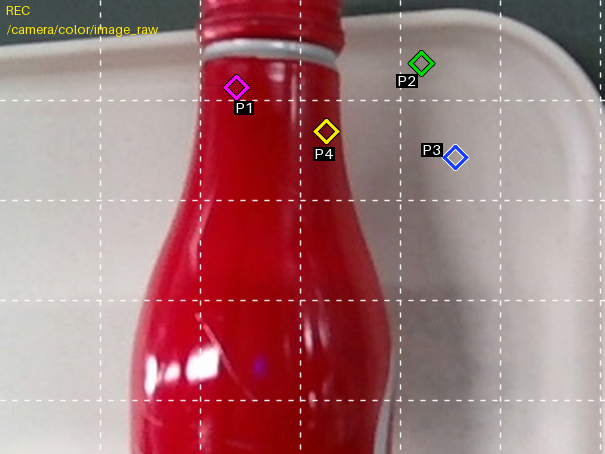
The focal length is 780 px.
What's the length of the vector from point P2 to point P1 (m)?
0.055 metres
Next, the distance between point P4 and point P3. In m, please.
0.043 metres
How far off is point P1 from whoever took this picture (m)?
0.145 metres
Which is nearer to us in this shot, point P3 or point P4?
point P4
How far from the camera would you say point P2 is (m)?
0.181 metres
